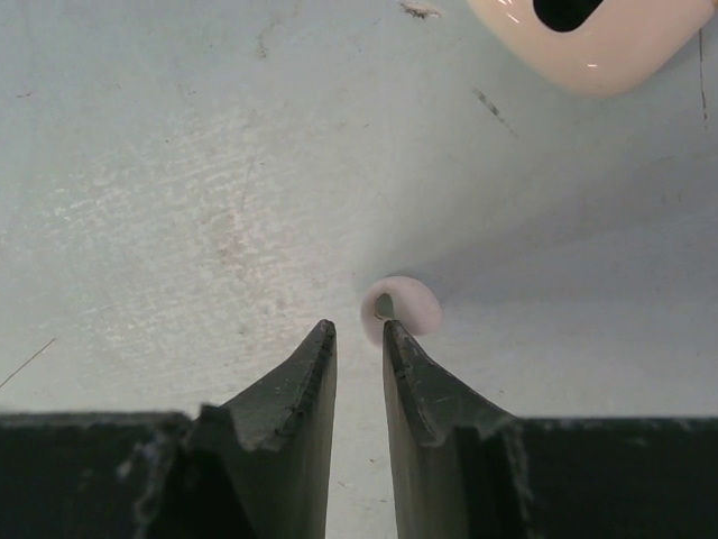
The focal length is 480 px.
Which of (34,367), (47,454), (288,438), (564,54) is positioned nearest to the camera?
(47,454)

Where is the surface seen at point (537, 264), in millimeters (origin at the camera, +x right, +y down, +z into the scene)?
(54, -2, 145)

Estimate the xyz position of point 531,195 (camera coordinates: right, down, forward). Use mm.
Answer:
(49, -21, 138)

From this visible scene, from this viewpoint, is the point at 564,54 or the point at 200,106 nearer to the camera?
the point at 564,54

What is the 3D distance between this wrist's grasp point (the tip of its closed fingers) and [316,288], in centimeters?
2.3

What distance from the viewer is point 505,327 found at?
0.511ft

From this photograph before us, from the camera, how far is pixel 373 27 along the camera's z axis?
12.8 cm

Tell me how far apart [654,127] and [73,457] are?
0.465ft

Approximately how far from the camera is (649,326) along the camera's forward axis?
146 millimetres

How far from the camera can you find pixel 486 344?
0.524ft

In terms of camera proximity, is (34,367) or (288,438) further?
(34,367)

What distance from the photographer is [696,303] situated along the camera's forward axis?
0.141 meters

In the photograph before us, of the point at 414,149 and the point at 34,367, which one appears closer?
the point at 414,149

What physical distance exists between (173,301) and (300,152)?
0.077 meters

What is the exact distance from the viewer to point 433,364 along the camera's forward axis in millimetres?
104

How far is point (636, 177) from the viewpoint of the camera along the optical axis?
0.427 ft

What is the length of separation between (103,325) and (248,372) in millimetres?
61

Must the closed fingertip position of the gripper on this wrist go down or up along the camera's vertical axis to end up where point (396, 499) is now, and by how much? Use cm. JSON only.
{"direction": "down", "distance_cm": 3.5}

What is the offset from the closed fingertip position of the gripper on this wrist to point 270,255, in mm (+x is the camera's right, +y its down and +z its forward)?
(-29, -23, 13)

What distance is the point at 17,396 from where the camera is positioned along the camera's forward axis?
21.8 cm

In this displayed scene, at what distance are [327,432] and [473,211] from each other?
2.94 inches

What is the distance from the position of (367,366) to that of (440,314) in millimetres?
34

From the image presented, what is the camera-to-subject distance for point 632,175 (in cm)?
13.0

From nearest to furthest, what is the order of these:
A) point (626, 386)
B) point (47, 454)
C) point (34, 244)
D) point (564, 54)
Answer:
point (47, 454) → point (564, 54) → point (626, 386) → point (34, 244)

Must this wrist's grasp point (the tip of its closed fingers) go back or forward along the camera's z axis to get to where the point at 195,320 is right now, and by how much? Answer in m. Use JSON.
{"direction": "forward", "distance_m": 0.030}

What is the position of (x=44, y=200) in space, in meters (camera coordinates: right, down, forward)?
(-0.112, -0.025, 0.171)
